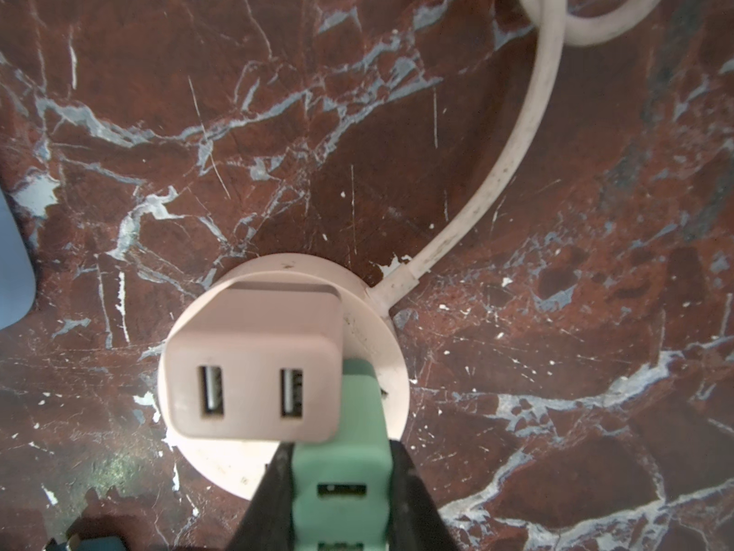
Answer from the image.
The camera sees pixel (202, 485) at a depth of 16.2 cm.
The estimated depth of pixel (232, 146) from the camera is 12.3 cm.
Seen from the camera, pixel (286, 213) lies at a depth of 13.1 cm.
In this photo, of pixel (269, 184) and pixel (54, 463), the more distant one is pixel (54, 463).
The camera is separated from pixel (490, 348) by 15.5 cm.
